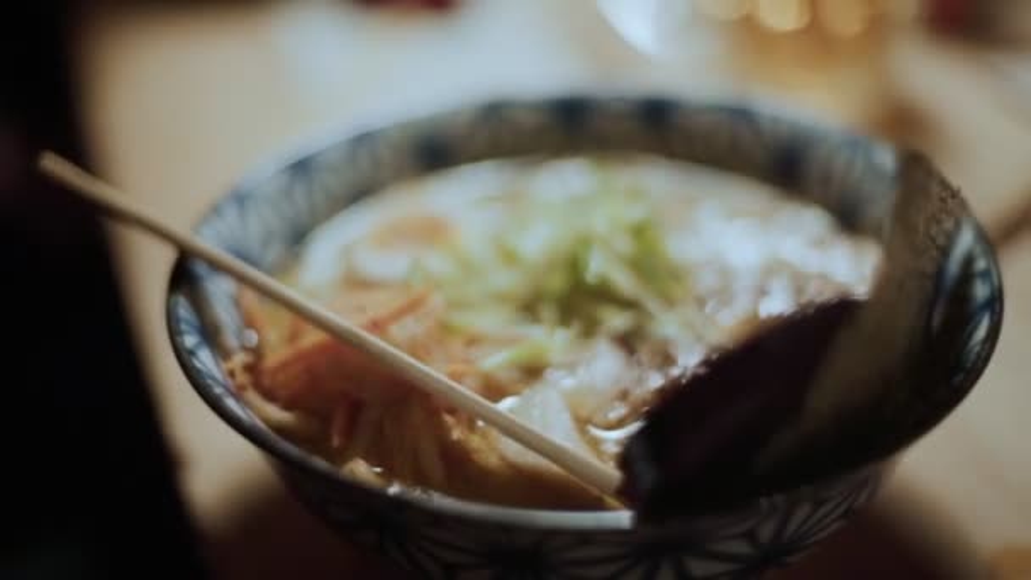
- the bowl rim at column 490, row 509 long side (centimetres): 17.5
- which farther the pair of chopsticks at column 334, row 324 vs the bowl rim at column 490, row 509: pair of chopsticks
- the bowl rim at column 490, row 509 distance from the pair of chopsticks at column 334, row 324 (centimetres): 8.3
